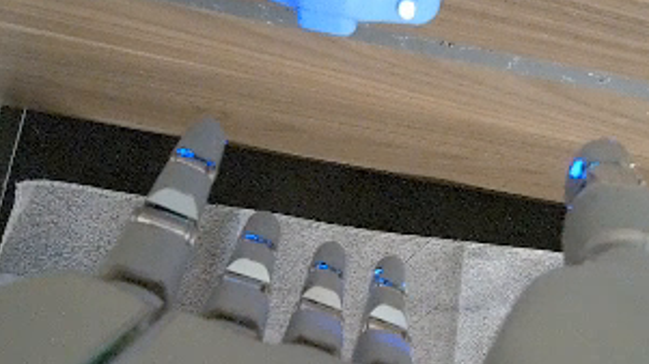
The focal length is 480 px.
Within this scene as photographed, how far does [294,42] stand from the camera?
334 millimetres

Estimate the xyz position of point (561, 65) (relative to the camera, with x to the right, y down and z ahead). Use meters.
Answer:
(0.152, -0.069, 0.292)

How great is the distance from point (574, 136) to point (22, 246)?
454 mm

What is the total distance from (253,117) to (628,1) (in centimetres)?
32.3

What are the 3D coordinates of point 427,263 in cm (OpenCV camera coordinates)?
(10.7, 7.8, 46.9)

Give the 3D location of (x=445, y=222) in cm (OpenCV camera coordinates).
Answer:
(13.5, 4.2, 51.0)

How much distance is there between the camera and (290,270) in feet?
1.545

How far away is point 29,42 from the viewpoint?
1.355 ft

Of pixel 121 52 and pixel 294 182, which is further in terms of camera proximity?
pixel 294 182

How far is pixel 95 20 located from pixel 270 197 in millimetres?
225

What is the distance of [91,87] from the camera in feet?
1.551

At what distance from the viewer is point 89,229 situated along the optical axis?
1.554 ft

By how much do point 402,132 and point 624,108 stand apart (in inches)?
7.16

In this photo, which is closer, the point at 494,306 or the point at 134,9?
the point at 134,9

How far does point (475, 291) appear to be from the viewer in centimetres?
46.1

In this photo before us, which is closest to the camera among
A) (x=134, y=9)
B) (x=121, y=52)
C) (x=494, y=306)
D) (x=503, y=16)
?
(x=503, y=16)

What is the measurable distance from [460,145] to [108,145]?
1.215 ft

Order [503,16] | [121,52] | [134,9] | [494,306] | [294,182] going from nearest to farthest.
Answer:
[503,16], [134,9], [121,52], [494,306], [294,182]

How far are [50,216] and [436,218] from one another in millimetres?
358

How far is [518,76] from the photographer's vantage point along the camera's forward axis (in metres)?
0.314

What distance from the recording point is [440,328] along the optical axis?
45.3cm

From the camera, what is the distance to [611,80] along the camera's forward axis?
0.969 feet

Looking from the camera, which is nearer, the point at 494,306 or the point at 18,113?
the point at 494,306
